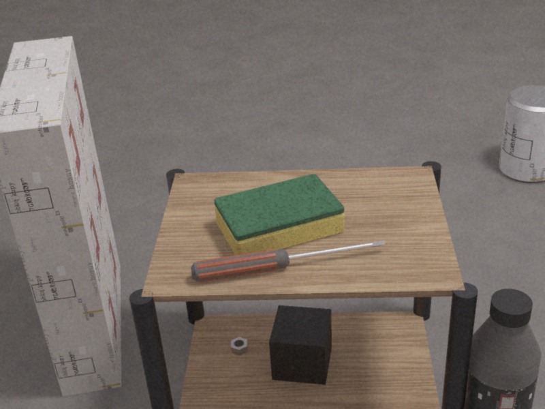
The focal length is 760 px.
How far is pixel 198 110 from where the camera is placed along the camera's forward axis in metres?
1.243

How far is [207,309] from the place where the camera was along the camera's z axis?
0.828m

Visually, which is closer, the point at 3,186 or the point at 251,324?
the point at 3,186

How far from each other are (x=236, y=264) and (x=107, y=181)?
54.3 cm

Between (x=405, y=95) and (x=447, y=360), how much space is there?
727 mm

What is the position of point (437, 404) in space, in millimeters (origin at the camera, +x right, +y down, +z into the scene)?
(150, 182, 692)

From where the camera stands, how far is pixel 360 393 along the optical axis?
0.708 meters

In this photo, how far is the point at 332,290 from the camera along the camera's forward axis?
0.561m

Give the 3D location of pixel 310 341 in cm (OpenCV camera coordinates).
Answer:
(3.5, 12.5, 69.5)

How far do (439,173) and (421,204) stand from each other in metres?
0.062

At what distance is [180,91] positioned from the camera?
1.311m

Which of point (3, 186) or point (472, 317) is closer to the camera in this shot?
point (472, 317)

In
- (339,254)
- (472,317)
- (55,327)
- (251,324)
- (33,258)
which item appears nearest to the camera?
(472,317)

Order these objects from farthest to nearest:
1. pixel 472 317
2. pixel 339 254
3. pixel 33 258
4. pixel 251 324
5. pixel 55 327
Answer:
1. pixel 251 324
2. pixel 55 327
3. pixel 33 258
4. pixel 339 254
5. pixel 472 317

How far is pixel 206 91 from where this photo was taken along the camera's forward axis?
130.6 cm

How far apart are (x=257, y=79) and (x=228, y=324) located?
25.10 inches

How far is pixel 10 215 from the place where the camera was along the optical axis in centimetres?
61.8

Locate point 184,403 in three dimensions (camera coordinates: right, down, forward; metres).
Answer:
(-0.082, 0.185, 0.710)

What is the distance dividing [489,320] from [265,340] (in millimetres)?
263

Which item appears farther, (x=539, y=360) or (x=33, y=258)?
(x=33, y=258)

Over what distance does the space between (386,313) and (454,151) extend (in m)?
0.370

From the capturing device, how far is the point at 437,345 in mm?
763

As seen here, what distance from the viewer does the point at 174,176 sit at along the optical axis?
0.712 meters
